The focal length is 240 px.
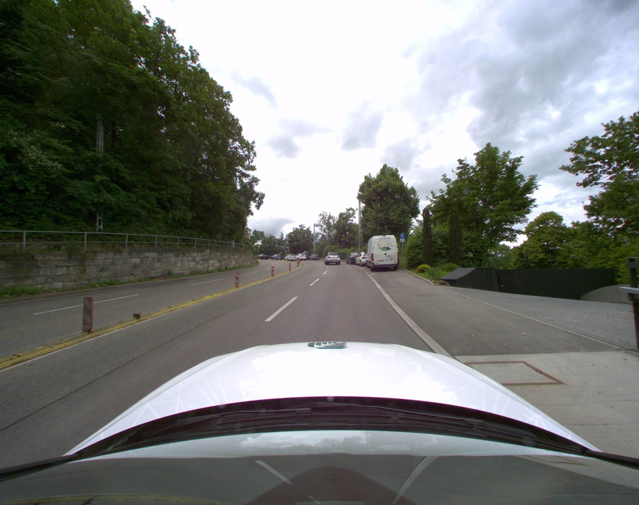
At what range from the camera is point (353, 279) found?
13418mm

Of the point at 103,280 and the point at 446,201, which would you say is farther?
the point at 446,201

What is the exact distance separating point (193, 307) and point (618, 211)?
2525 cm

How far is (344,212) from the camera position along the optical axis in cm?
5242

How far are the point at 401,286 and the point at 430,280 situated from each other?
6.79 feet

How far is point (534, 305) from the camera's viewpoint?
6355 millimetres

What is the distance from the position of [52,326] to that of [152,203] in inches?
499

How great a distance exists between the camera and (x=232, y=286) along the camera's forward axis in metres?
11.4

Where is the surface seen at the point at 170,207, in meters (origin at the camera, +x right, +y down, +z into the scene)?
(-11.78, -3.29, 18.42)

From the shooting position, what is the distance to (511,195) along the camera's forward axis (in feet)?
50.8

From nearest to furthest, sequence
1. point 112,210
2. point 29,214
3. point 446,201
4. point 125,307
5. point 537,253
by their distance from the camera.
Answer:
point 125,307 < point 29,214 < point 112,210 < point 446,201 < point 537,253

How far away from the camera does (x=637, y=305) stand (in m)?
3.30

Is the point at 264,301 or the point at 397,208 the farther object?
the point at 397,208

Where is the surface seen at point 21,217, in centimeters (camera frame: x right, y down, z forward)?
(-1280, -139, 1011)

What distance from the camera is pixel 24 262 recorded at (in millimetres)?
8692

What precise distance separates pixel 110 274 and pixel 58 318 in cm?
712

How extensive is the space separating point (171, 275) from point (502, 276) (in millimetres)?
21493

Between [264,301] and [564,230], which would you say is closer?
[264,301]

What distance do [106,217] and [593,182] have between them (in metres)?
33.5

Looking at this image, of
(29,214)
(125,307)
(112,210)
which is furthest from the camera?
(112,210)

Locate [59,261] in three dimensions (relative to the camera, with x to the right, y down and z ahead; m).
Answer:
(-10.78, 0.42, 9.75)

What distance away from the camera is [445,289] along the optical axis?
907cm

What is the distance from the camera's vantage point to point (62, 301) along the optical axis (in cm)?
798
